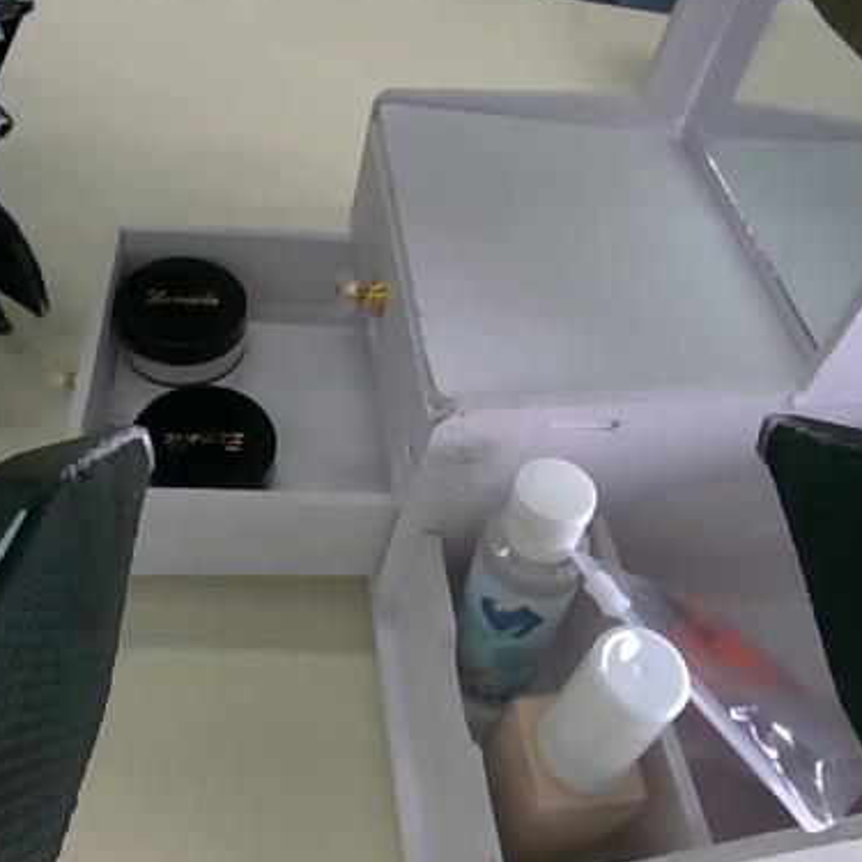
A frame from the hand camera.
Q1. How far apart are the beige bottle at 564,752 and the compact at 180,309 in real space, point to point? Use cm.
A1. 22.2cm

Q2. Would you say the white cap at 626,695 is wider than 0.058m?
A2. no

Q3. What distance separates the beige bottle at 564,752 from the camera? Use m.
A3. 0.226m

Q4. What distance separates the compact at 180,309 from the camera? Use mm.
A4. 362mm

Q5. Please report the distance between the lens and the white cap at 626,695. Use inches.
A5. 8.1in

